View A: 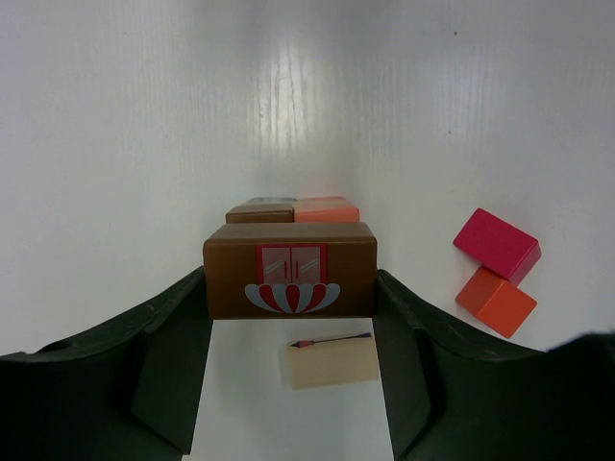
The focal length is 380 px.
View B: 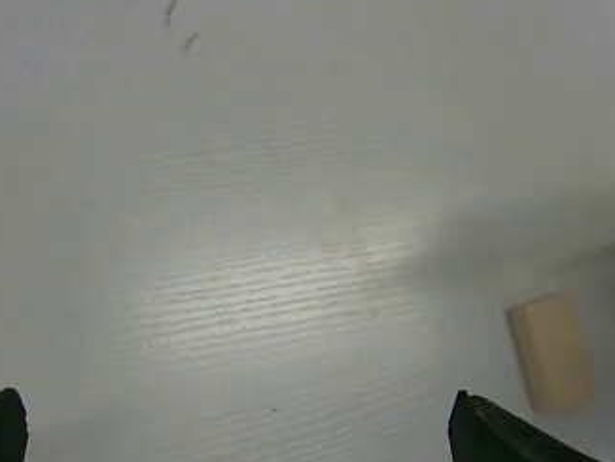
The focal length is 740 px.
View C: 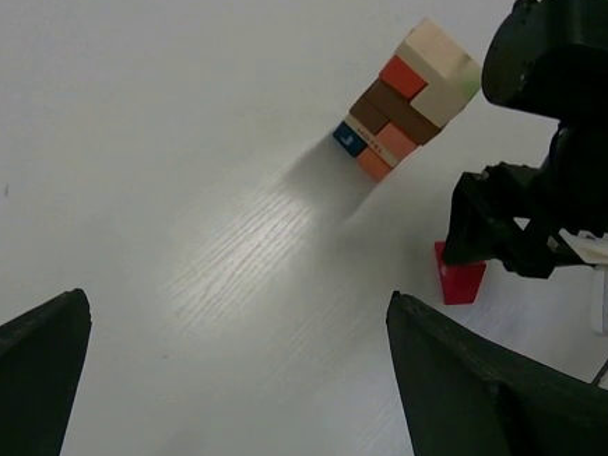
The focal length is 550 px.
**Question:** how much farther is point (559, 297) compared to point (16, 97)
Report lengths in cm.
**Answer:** 9.4 centimeters

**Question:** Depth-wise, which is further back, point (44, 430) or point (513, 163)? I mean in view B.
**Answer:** point (513, 163)

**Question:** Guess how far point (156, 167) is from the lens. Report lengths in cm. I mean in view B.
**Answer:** 34.8 centimeters

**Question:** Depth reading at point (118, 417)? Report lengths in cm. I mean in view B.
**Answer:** 32.2 centimeters

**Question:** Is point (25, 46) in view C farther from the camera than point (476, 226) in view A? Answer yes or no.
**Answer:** yes

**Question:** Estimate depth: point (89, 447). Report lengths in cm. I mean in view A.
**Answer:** 6.7 centimeters

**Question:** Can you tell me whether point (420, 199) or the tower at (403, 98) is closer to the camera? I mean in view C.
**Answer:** the tower at (403, 98)

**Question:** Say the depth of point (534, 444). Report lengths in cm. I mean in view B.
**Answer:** 11.2 centimeters

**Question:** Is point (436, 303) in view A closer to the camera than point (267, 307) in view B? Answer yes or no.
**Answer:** yes

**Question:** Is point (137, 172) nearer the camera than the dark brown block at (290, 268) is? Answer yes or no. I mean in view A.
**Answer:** no

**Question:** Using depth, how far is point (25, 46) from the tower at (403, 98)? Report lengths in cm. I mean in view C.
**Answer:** 31.6 centimeters

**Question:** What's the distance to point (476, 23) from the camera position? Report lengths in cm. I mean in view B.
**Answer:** 42.6 centimeters

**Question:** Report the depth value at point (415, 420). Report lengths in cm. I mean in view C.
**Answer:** 12.7 centimeters

